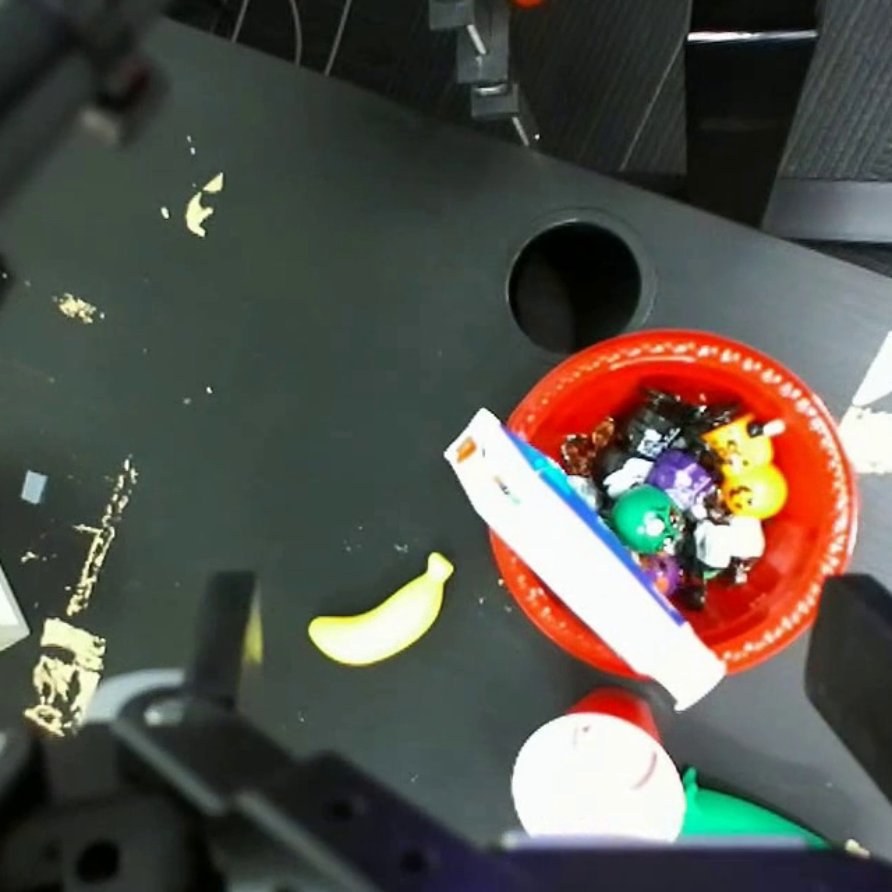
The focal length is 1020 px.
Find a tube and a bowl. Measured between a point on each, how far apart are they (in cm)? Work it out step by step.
Tube: pixel (583, 556), depth ≈ 49.9 cm
Bowl: pixel (796, 551), depth ≈ 50.5 cm
Difference across the image ≈ 10.7 cm
Depth difference = 50.5 - 49.9 = 0.6 cm
Total distance = sqrt(difference across the image^2 + depth difference^2) = sqrt(10.7^2 + 0.6^2) = 10.7 cm
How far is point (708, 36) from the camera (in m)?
0.627
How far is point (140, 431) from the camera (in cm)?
66.3
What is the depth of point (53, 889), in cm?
11.2
